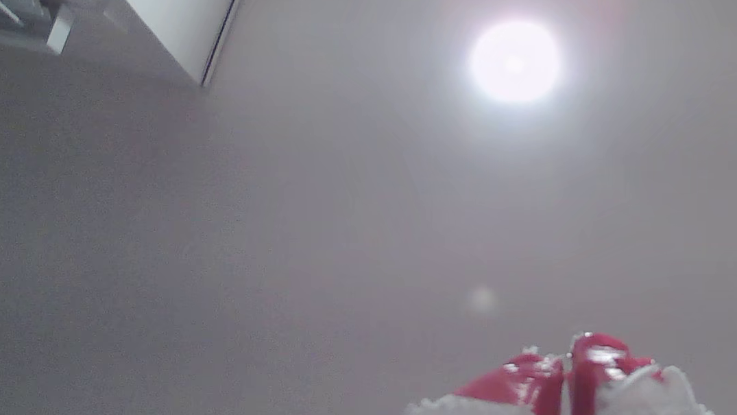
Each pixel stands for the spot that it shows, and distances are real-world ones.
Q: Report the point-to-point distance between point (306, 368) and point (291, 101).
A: 0.253 metres
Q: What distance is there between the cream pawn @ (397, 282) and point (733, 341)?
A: I can't answer that: there isn't a cream pawn in the photo.
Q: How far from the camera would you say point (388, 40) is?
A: 0.815 metres
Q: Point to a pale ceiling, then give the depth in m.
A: (164, 267), 0.786 metres
